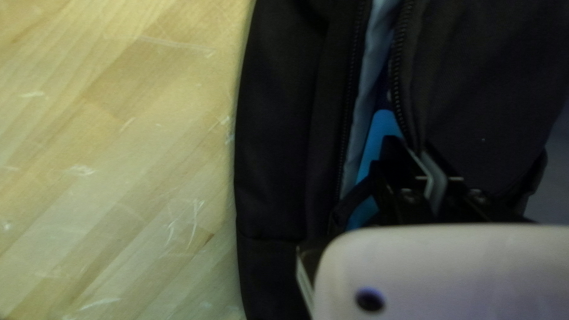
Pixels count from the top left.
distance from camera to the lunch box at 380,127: 0.165 metres.
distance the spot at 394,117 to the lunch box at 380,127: 0.020 metres.
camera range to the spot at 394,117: 0.146 metres.
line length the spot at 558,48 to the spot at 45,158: 0.310 metres.
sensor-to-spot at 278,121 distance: 0.200 metres.
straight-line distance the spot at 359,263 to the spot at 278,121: 0.132 metres.
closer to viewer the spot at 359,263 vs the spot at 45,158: The spot at 359,263.
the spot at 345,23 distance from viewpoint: 0.164 metres.
